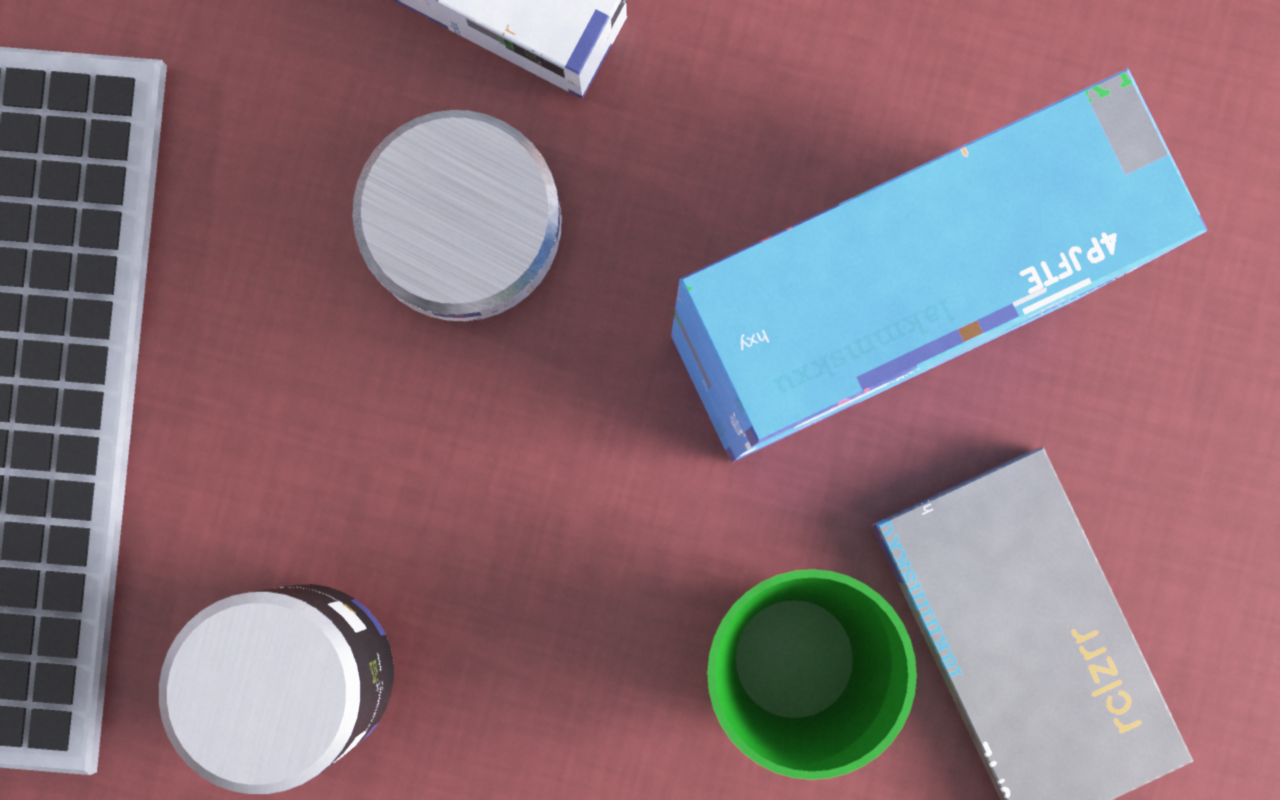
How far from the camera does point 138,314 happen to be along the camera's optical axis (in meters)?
0.837

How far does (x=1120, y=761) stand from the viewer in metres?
0.812

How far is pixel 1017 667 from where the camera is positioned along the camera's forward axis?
814mm

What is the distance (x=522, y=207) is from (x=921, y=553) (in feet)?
0.713

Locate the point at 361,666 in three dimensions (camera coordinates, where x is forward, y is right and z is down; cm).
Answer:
(74.1, -10.4, 10.0)

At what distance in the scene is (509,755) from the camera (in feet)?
2.730

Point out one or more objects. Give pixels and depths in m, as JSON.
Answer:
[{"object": "box", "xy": [1031, 637], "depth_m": 0.815}]

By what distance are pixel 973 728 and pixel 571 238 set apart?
26.5cm

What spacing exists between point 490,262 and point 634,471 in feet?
0.357

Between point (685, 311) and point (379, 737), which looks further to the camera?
point (379, 737)

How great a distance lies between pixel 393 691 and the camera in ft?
2.736

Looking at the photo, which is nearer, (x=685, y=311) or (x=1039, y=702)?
(x=685, y=311)

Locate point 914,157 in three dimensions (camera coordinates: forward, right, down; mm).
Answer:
(848, 118, -104)

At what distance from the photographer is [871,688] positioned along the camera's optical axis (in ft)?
2.600

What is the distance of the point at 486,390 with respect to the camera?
84.2cm

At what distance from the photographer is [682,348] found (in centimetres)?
80.6

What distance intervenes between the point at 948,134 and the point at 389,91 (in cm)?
24.1

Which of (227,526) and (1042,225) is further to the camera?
(227,526)
